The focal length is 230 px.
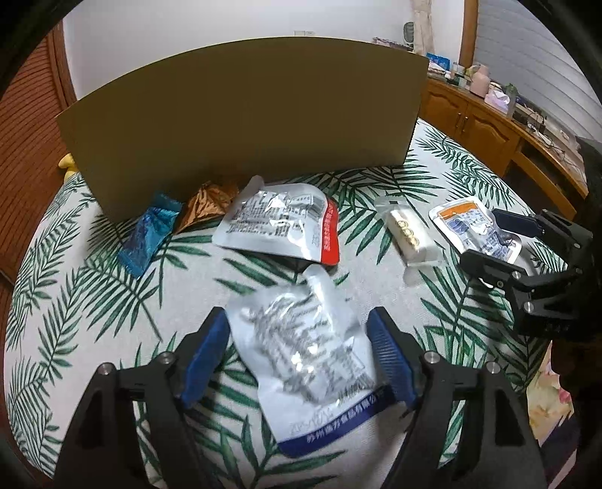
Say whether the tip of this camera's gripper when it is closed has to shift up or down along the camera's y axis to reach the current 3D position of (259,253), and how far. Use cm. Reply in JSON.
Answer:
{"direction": "up", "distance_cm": 3.3}

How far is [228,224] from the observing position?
16.1cm

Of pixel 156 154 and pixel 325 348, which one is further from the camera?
pixel 156 154

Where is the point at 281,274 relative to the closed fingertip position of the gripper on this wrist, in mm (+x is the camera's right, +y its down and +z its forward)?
(-11, -20, 10)

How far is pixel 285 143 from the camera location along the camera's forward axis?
0.168 metres

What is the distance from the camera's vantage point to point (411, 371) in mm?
67

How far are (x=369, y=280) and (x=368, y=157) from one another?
0.418 feet

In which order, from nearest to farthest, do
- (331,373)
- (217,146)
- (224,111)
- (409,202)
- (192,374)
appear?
(192,374)
(331,373)
(224,111)
(217,146)
(409,202)

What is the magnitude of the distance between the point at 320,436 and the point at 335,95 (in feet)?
0.683

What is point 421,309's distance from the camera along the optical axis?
0.123 metres

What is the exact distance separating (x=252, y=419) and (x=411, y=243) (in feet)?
0.449

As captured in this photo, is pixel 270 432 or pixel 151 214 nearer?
pixel 270 432

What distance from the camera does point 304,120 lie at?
0.155 metres

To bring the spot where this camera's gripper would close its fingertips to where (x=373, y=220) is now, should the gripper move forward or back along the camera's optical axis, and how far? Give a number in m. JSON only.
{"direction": "forward", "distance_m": 0.038}

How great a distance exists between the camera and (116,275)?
136 mm

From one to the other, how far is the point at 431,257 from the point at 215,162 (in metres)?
0.172

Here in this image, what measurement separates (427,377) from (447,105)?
1602mm

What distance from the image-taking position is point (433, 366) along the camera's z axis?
0.215 feet

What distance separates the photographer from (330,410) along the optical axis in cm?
8.3

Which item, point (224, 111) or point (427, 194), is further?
point (427, 194)

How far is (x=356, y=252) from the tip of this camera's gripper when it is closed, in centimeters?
5.3

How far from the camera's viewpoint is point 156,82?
0.312 ft

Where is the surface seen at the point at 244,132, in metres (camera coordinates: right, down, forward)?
(-0.040, -0.085, 0.150)

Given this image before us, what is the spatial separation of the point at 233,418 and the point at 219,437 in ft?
0.045

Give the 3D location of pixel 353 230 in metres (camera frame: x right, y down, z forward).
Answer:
(0.039, -0.014, 0.162)

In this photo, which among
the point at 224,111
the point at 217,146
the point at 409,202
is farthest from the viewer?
the point at 409,202

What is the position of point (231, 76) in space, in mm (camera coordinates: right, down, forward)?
(-44, -110, 112)
